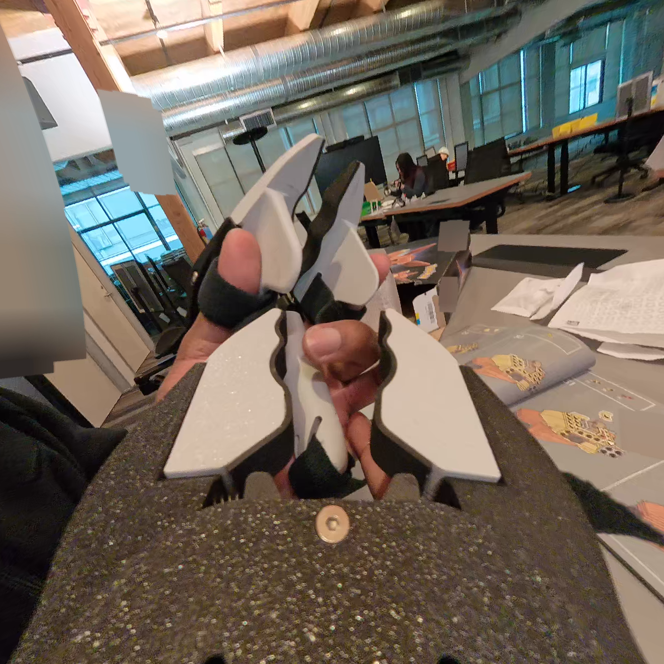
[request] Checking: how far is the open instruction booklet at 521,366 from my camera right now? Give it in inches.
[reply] About 10.5 in
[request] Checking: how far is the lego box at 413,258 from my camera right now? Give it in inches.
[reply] About 21.5 in
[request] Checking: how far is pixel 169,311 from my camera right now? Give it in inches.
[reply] About 66.2 in
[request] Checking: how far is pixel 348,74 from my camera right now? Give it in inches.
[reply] About 177.6 in
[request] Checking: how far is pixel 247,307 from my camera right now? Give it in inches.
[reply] About 5.2 in
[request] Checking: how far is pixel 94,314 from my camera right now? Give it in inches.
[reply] About 117.7 in
